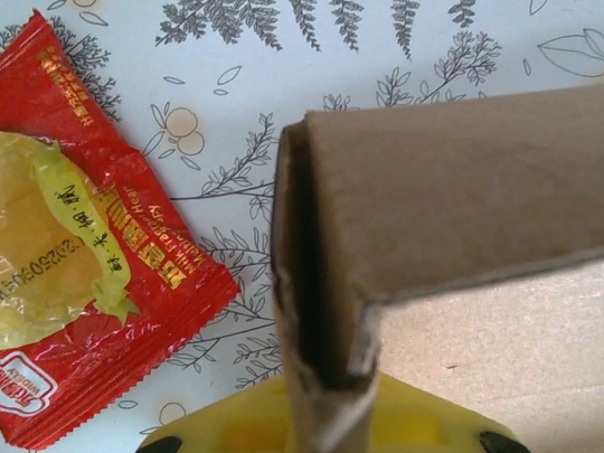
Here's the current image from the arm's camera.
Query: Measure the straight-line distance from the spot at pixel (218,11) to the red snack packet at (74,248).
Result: 8.9 cm
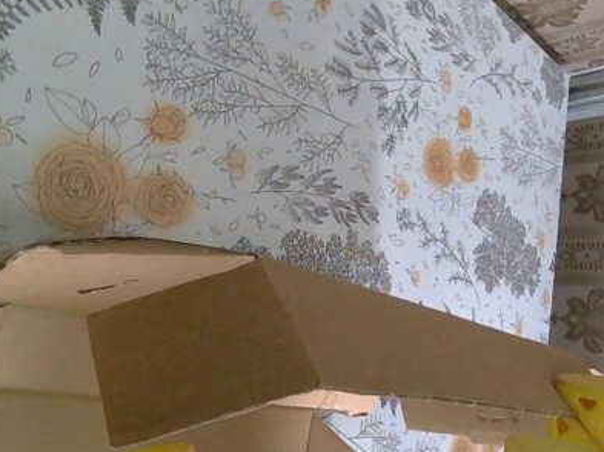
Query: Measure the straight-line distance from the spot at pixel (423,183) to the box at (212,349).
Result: 34.9 cm
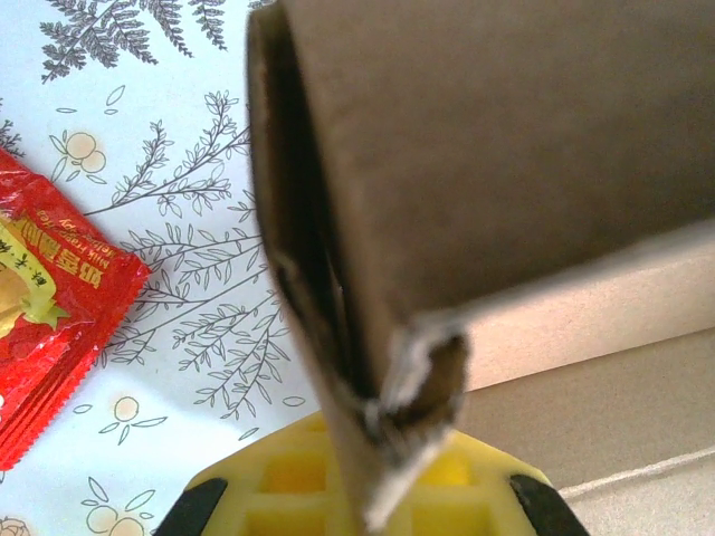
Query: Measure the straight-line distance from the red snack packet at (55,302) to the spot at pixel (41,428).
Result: 4.2 cm
